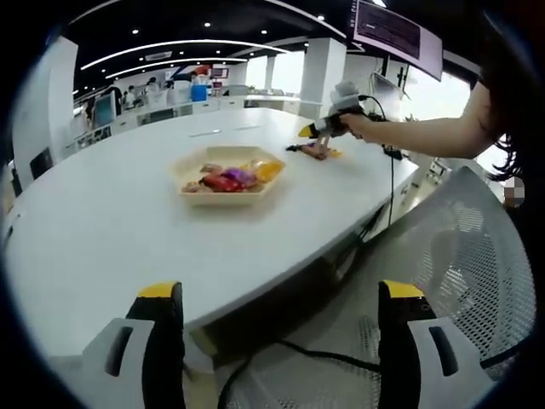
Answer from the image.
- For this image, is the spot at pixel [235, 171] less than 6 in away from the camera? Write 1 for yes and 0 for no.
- 0
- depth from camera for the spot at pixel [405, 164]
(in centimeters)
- 57.8 cm
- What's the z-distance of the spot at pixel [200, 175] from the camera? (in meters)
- 0.317 m
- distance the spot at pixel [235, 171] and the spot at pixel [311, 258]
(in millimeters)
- 193 mm
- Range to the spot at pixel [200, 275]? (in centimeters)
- 16.6 cm
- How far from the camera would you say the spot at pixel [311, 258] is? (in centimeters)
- 21.0 cm
